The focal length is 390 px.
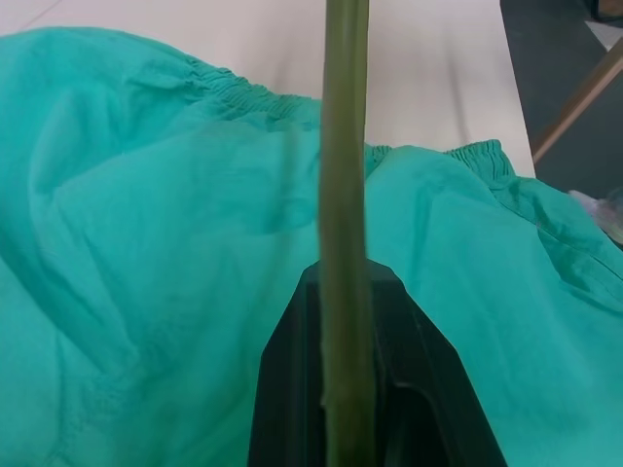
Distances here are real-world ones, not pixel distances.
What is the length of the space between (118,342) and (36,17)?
284 millimetres

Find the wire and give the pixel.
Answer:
(344, 194)

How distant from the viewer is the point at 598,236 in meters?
0.17

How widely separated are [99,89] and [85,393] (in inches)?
6.18

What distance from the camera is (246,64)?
0.912ft

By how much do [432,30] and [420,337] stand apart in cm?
37.1

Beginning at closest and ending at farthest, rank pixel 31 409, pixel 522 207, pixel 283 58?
pixel 31 409
pixel 522 207
pixel 283 58

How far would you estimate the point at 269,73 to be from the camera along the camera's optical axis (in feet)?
0.91

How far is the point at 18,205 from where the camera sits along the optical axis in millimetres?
142

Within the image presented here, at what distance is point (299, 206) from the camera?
0.14 metres

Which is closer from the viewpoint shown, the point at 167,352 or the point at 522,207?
the point at 167,352

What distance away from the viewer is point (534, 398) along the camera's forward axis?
10.4 cm

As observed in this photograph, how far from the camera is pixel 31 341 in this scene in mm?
115

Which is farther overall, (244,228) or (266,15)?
(266,15)

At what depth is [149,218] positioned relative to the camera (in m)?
0.14

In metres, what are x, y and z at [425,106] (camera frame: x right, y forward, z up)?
(0.084, 0.285, 0.096)

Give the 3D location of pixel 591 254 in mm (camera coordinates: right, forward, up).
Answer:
(116, 158, -8)

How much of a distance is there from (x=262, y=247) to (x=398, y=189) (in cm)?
5.7
